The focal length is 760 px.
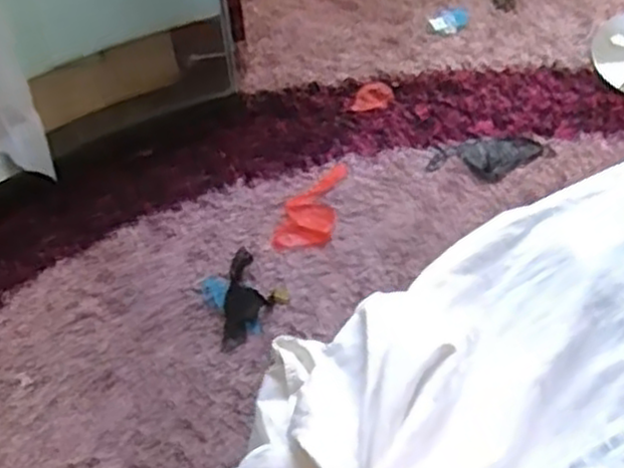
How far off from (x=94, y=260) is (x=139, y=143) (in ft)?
1.063

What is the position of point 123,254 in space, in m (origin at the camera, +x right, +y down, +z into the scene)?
(-0.411, 0.045, 1.659)

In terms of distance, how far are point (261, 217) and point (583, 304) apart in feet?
3.136

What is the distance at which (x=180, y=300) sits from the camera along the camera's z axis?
5.180 feet

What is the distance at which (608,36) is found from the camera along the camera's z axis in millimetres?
2096

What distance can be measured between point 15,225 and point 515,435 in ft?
4.285

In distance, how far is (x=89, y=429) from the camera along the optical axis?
4.615 feet

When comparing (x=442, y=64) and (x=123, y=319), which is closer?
(x=123, y=319)

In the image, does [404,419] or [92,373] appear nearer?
[404,419]

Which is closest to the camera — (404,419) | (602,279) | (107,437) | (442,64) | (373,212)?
(404,419)

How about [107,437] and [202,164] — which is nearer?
[107,437]

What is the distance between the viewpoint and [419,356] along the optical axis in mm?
787

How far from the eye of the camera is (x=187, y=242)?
167.5 cm

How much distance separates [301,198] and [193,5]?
48.3 cm

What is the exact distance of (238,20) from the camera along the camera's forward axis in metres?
2.138

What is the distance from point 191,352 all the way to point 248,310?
0.462ft

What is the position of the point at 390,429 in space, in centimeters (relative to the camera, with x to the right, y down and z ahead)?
(7.4, 18.4, 71.1)

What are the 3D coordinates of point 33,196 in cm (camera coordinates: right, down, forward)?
(-62.9, -8.5, 172.9)

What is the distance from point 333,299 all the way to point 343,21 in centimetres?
93.5

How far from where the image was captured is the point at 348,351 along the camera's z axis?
2.854 ft

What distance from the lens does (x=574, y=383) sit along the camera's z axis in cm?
81.5

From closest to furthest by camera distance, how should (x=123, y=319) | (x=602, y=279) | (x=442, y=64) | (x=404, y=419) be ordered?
(x=404, y=419) → (x=602, y=279) → (x=123, y=319) → (x=442, y=64)

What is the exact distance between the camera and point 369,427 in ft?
2.373
